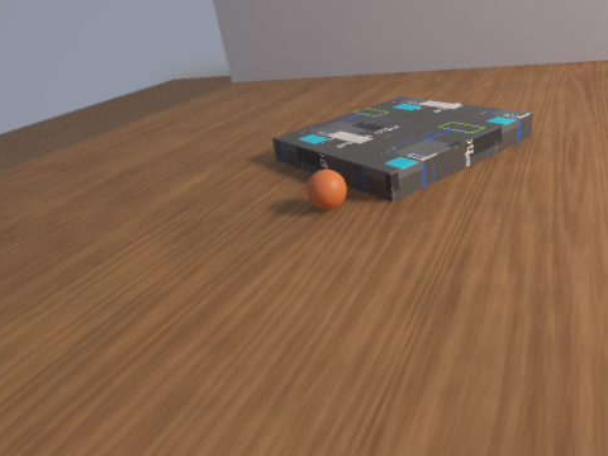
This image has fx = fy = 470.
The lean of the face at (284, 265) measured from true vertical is 90 degrees.
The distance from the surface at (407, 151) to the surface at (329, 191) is 10 cm.
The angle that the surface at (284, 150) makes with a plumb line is 1 degree.
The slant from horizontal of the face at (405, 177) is 90 degrees.
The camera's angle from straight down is 64 degrees.
